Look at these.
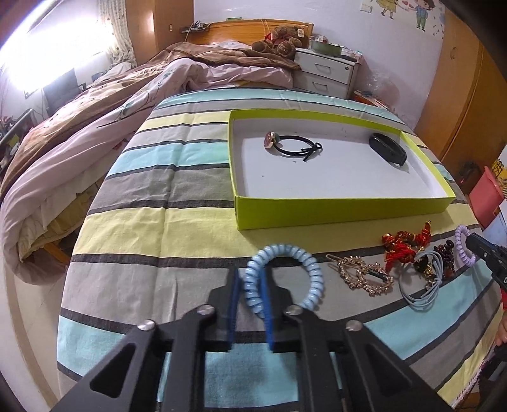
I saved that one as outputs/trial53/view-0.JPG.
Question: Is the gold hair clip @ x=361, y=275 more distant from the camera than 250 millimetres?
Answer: nope

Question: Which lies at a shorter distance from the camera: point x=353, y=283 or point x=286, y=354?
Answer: point x=286, y=354

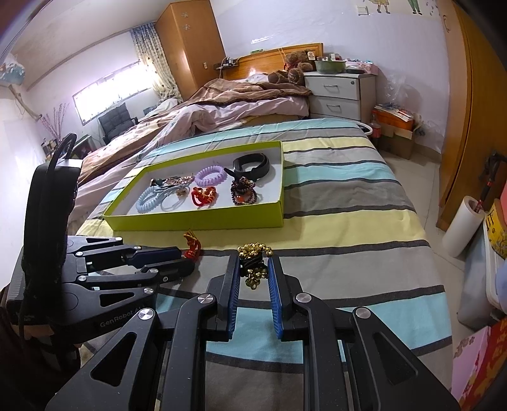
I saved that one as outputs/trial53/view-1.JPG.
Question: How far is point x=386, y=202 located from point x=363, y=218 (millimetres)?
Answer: 42

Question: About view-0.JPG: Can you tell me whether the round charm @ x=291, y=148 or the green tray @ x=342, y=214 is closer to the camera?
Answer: green tray

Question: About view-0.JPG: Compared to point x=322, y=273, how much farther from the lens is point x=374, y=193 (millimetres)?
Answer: 49

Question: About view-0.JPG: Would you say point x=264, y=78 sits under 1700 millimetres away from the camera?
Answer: yep

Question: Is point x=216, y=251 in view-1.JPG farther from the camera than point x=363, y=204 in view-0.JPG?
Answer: yep

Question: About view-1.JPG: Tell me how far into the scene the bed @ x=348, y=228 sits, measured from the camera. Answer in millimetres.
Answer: 180

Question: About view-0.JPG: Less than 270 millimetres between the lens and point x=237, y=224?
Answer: yep

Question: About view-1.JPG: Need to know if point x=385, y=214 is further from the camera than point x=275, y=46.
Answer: nope

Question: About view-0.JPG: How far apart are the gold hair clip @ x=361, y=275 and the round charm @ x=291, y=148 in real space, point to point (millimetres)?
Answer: 157

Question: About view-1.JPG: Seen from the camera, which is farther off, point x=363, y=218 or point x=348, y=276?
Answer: point x=363, y=218

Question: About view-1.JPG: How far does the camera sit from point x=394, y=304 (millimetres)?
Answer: 112

